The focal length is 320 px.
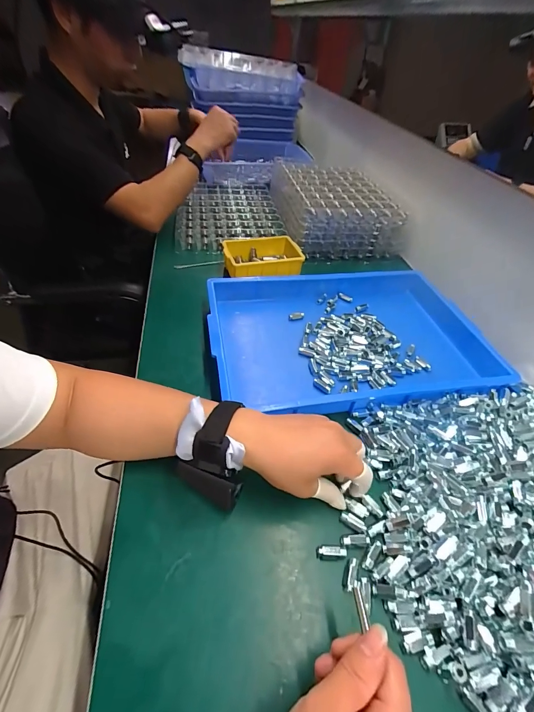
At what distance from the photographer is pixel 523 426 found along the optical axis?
396mm

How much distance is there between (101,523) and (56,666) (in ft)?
0.501

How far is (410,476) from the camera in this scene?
374mm

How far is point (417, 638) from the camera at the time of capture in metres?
0.280

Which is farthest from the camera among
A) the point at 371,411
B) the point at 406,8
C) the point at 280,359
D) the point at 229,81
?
the point at 229,81

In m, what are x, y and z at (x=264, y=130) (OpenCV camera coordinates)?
(-0.008, -0.788, 1.139)

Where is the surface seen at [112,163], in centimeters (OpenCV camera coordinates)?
(-32.7, -40.8, 69.0)

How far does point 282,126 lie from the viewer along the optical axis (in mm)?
1168

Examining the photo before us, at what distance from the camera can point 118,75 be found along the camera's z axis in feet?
2.450

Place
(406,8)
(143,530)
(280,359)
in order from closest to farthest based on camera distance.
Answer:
(143,530), (280,359), (406,8)

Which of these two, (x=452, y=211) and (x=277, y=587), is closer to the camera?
(x=277, y=587)

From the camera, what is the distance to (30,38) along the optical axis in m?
0.668

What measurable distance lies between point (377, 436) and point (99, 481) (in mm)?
418

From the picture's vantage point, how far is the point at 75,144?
0.687 meters

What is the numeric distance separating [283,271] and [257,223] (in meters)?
0.278

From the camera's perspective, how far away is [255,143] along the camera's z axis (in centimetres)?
116.9

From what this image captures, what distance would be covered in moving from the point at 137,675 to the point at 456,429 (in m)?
0.397

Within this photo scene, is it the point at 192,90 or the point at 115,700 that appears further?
the point at 192,90

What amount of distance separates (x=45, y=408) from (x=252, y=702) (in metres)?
0.301

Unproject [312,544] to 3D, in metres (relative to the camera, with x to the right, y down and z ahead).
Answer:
(0.046, 0.193, 0.332)

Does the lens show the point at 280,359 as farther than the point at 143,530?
Yes

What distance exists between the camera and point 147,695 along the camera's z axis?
0.248m

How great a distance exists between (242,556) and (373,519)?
0.468ft
